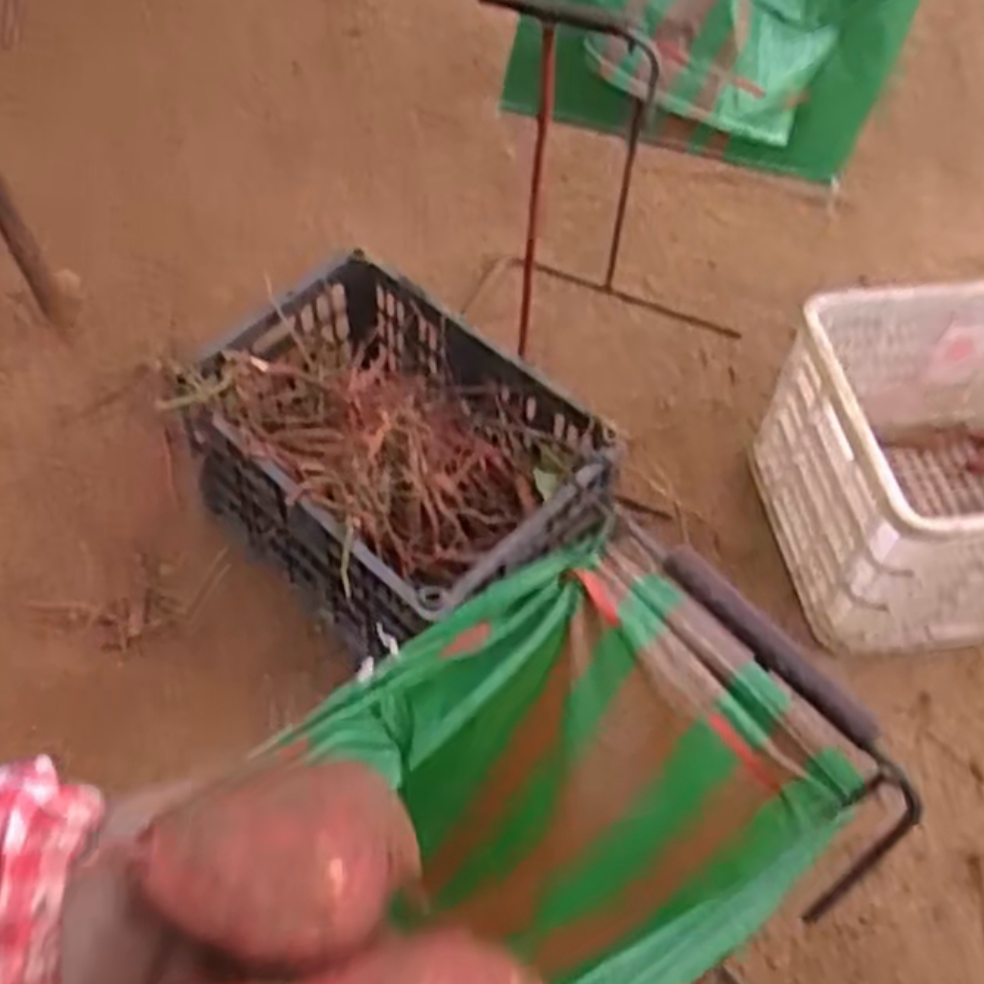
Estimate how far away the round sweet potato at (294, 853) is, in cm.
41.3
